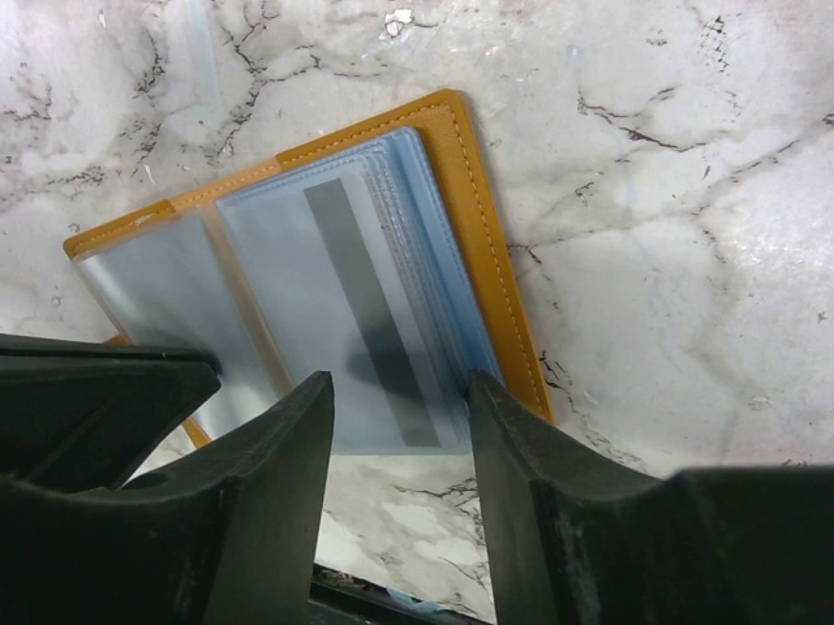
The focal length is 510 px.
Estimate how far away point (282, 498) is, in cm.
9.3
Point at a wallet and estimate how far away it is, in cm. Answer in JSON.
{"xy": [348, 257], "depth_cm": 14.6}
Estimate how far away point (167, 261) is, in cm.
17.8
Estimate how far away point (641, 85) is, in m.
0.114
